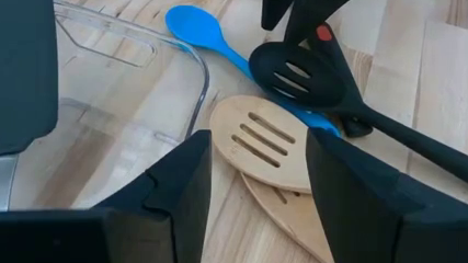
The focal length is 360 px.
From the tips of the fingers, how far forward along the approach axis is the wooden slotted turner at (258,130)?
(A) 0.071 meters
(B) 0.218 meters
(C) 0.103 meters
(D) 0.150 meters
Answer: (D) 0.150 meters
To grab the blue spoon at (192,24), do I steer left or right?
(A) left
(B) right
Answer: (A) left
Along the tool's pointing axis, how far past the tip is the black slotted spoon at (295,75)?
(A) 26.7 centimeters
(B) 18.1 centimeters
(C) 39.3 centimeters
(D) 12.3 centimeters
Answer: (B) 18.1 centimeters
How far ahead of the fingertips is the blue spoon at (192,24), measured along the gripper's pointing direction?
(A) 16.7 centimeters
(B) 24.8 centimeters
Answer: (B) 24.8 centimeters
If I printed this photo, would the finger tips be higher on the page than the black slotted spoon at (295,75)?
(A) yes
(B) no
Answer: (B) no
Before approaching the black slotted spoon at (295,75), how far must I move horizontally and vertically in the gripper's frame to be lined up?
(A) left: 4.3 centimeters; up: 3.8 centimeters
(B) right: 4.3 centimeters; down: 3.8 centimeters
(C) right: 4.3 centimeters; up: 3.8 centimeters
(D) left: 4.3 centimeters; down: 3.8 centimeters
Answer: (B) right: 4.3 centimeters; down: 3.8 centimeters
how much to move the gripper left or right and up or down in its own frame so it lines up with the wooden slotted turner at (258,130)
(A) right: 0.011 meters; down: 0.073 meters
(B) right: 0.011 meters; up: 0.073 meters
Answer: (A) right: 0.011 meters; down: 0.073 meters
